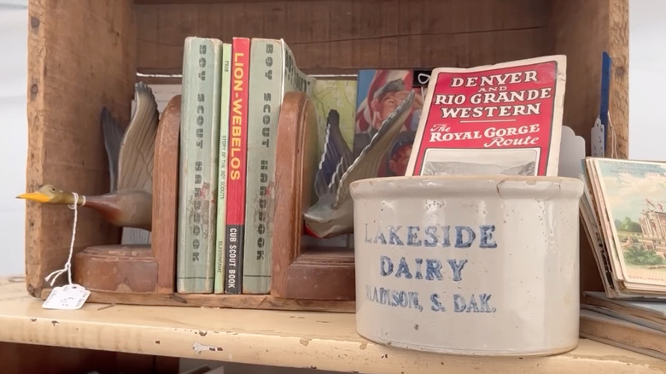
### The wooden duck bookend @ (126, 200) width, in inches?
5.1 in.

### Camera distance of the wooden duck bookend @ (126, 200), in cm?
73.6 cm.

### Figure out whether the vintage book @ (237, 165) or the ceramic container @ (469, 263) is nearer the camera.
The ceramic container.

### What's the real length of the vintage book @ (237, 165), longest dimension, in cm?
20.1 cm.

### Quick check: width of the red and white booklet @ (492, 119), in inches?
3.4 in.

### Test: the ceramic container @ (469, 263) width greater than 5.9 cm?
Yes.

